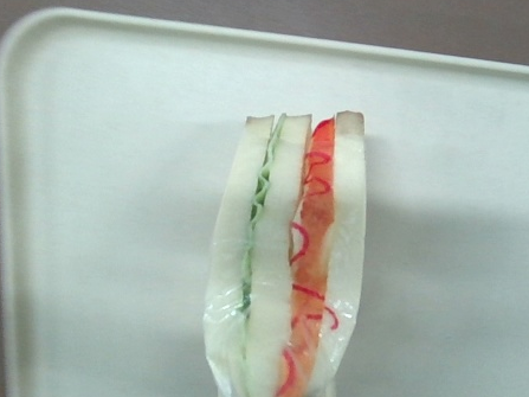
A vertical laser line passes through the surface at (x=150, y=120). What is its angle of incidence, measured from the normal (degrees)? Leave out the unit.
1
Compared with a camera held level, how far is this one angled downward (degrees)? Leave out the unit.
79
